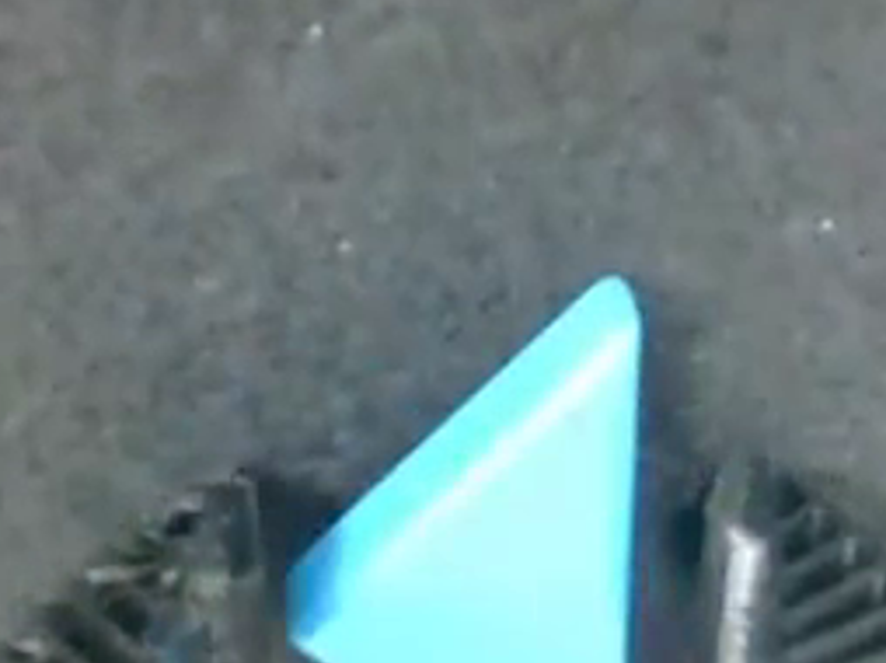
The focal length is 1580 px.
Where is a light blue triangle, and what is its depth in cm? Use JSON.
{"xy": [507, 591], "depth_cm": 11.6}
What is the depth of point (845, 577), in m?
0.106
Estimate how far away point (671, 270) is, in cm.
10.9
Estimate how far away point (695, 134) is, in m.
0.105
